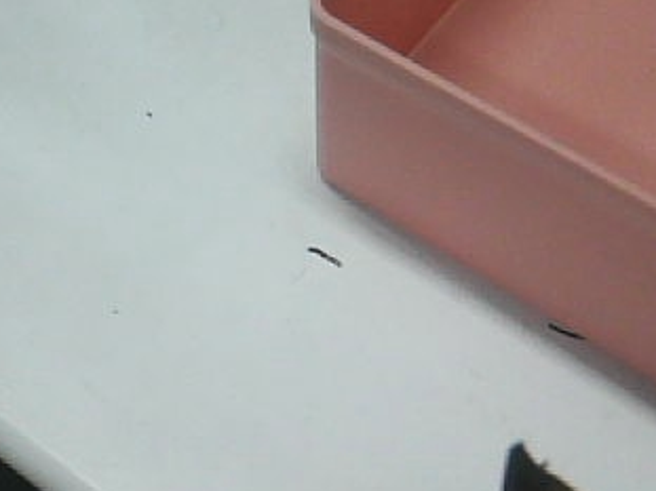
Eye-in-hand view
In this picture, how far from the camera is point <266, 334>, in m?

0.400

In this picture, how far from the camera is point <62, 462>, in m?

0.365

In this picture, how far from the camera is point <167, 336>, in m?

0.395

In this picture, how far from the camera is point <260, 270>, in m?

0.414

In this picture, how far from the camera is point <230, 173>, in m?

0.437

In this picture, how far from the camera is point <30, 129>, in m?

0.438

